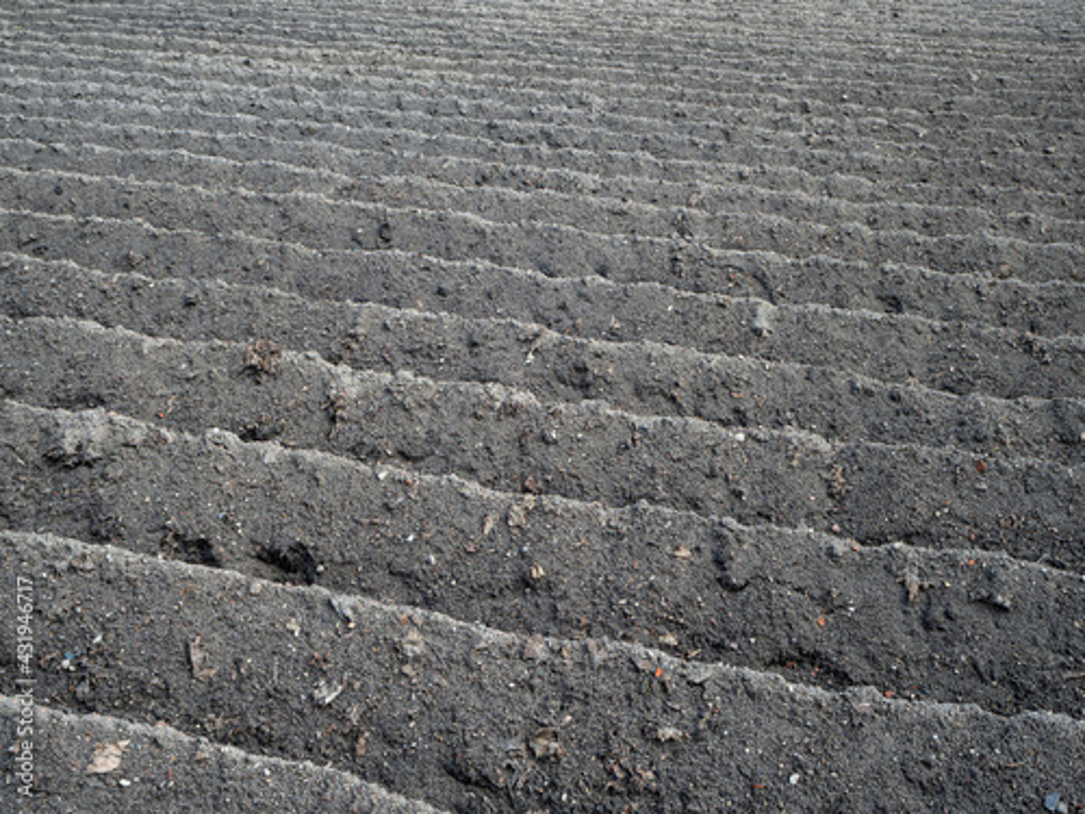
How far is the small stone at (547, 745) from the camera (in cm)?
155.1
